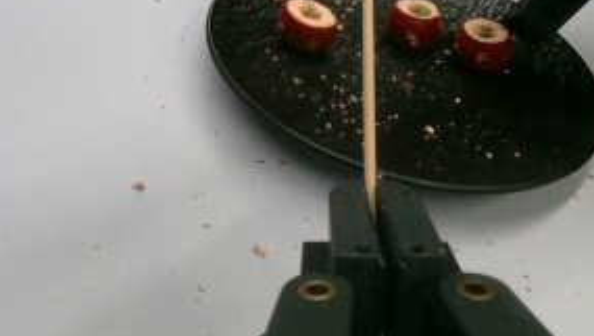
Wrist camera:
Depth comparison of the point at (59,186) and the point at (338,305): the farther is the point at (59,186).
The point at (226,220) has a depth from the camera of 17.3 centimetres.
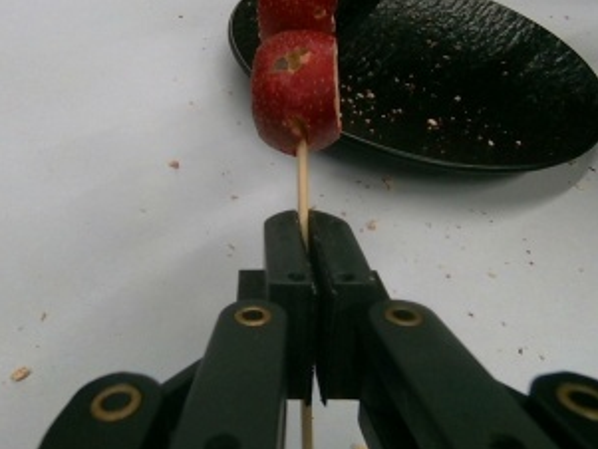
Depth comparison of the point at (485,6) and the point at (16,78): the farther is the point at (485,6).
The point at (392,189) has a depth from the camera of 20.2 centimetres.
